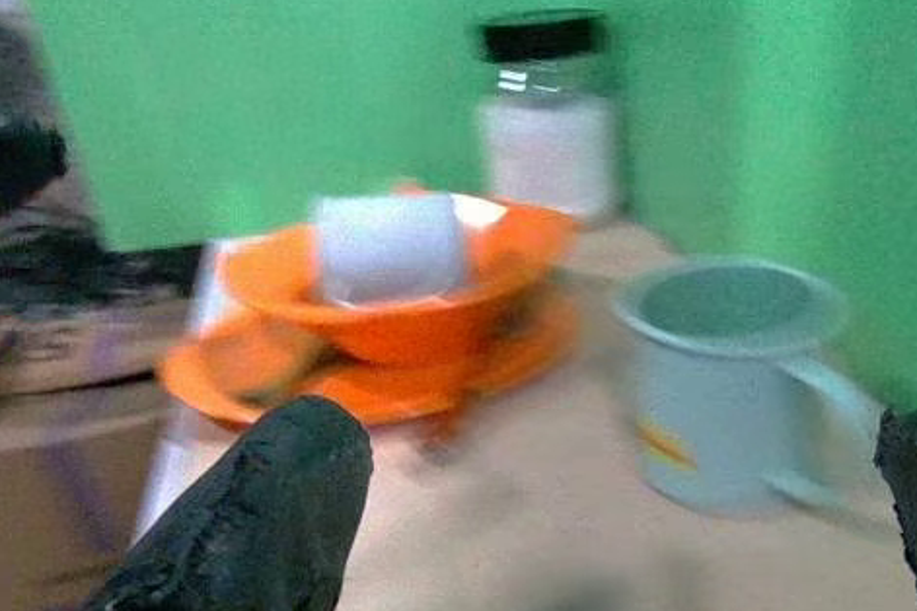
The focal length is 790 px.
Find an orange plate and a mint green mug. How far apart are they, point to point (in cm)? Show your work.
Orange plate: at (380, 395), depth ≈ 39.9 cm
Mint green mug: at (734, 386), depth ≈ 27.6 cm
Gap in the image plane ≈ 15.4 cm
Depth gap = 39.9 − 27.6 = 12.3 cm
Total distance = √(gap in the image plane² + depth gap²) = √(15.4² + 12.3²) = 19.7 cm
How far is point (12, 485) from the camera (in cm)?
76.9
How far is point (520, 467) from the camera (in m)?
0.34
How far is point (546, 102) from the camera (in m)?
0.57
